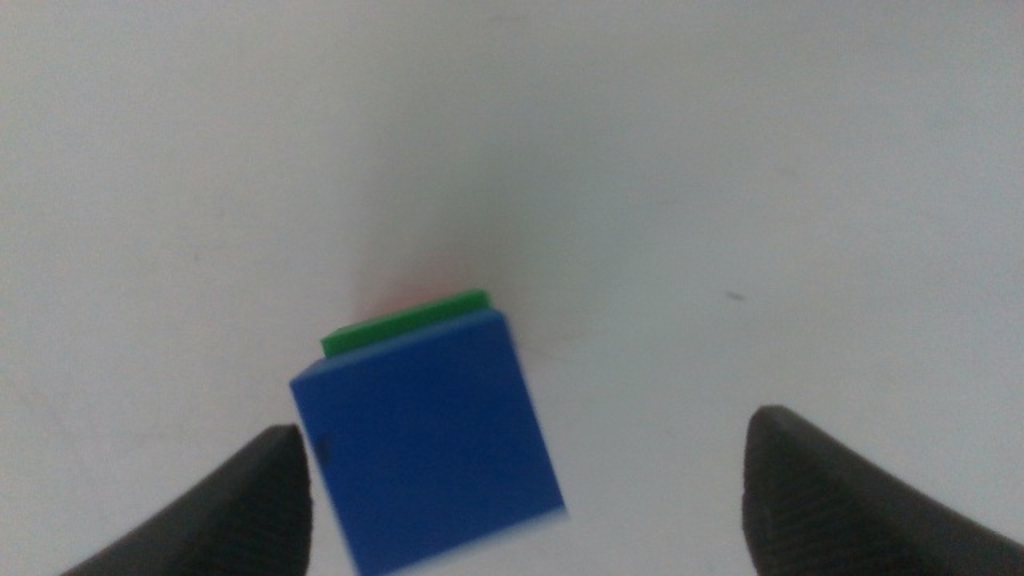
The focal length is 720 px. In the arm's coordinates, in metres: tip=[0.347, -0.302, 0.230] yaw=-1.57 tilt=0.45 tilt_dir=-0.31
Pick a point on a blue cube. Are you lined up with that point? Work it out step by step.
Blue cube: pixel (428, 440)
Going straight down, the gripper lands at: (492, 411)
Gap right in the picture ≈ -0.018 m
Gap up in the picture ≈ -0.007 m
Picture right, in the arm's axes = (cos(yaw), sin(yaw)) = (cos(-1.57), sin(-1.57)) = (0.001, -1.000)
Picture up, in the arm's axes = (-sin(yaw), cos(yaw)) = (1.000, 0.001)
Move = gap right · picture right + gap up · picture up = -0.018 · (0.001, -1.000) + (-0.007) · (1.000, 0.001) = (-0.007, 0.018) m
New position = tip + move = (0.347, -0.302) + (-0.007, 0.018) = (0.340, -0.284) m
Length of the move = √((-0.007)² + 0.018²) = 0.019 m
Lined up (within 0.02 m)? 0.019 < 0.02, so yes
